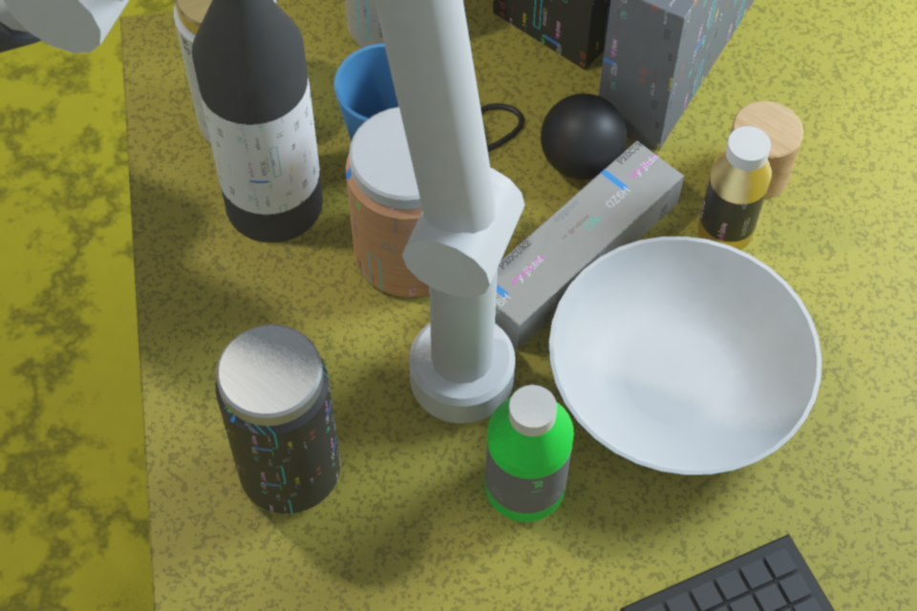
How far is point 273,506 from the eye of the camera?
1076 millimetres

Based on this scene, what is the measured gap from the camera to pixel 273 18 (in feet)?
3.373

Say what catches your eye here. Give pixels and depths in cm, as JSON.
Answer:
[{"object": "jar", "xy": [279, 418], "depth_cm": 96.5}, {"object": "bottle", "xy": [736, 189], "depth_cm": 113.2}]

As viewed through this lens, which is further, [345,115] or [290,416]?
[345,115]

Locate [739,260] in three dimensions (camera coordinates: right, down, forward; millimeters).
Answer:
(207, -33, 1152)

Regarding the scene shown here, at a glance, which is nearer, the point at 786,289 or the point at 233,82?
the point at 233,82

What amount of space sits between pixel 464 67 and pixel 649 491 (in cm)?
39.5

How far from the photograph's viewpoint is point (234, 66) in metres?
1.032

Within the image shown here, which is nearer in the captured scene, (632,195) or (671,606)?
(671,606)

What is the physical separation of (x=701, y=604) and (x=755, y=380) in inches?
7.19

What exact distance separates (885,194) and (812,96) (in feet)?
0.350

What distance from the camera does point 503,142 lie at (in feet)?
4.098

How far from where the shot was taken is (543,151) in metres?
1.216

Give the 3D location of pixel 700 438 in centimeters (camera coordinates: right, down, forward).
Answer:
(17.3, 9.5, 111.6)

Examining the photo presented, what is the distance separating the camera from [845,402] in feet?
3.730

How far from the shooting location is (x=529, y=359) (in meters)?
1.153

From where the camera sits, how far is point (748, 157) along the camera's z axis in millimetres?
1110

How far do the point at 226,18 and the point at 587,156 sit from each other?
31.1 cm
